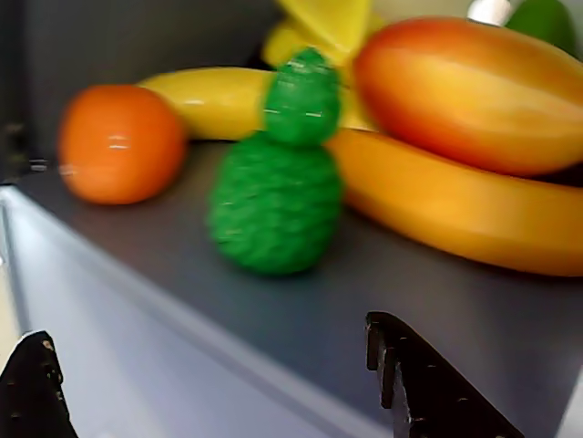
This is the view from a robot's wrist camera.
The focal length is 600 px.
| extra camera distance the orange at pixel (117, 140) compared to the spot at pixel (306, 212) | 1.7 inches |
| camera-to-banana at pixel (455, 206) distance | 7.8 inches |
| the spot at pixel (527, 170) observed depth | 7.9 inches |
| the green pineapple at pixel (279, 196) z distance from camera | 6.9 inches |
